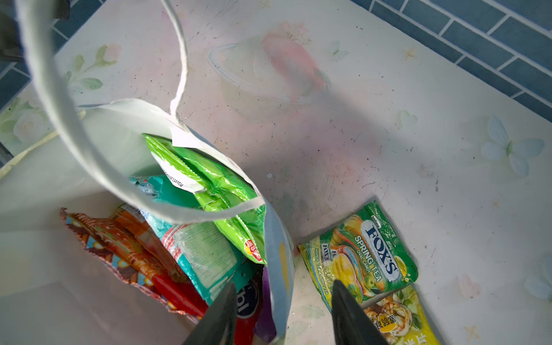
The bag located at x=108, y=135 sits 15.3 centimetres from the camera.
Aligning the claw with the yellow packet located at x=397, y=316 in the tool frame takes 18.7 centimetres right and 23.0 centimetres down.
In the gripper's forward direction, the gap from the tips to the yellow packet located at x=397, y=316 measures 12.2 centimetres.
Along its own axes, the gripper should go toward the bag located at x=108, y=135 by 13.6 centimetres left and 4.8 centimetres up.
For the fingertips to be even with the green packet located at x=359, y=254, the arm must advance 17.2 centimetres.
The left-right offset of the green packet located at x=359, y=254 with respect to the end effector is 13.1 centimetres right.
